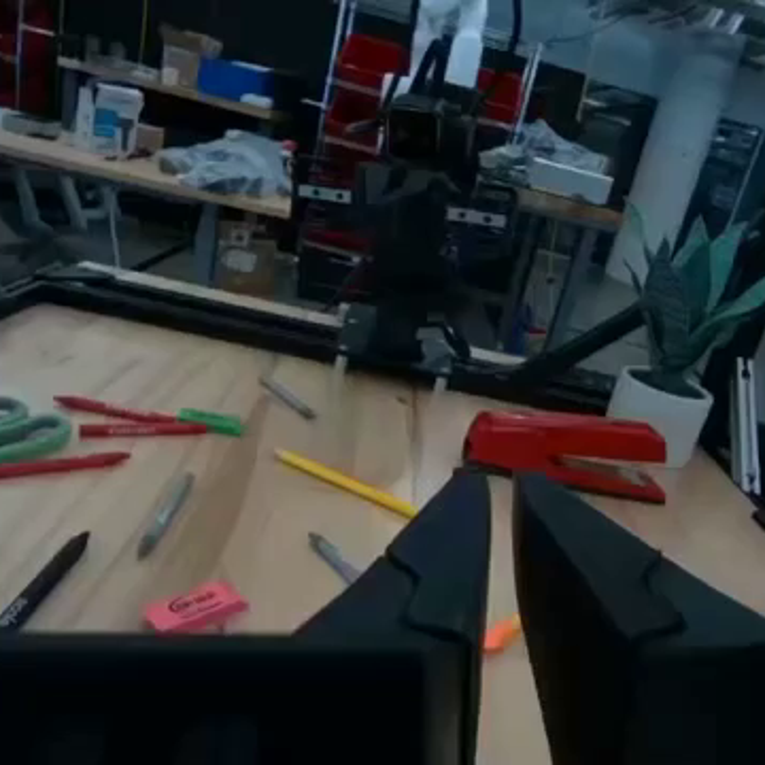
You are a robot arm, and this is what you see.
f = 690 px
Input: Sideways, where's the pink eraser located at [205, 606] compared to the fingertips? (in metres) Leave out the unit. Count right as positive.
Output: -0.132
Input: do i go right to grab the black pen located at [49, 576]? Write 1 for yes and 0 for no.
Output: 0
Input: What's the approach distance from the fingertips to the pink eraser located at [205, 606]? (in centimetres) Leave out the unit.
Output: 18.8
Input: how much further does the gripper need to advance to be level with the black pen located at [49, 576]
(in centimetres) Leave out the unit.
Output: 18.6
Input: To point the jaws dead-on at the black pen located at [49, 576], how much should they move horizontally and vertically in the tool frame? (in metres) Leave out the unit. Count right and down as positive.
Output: (-0.206, 0.146)
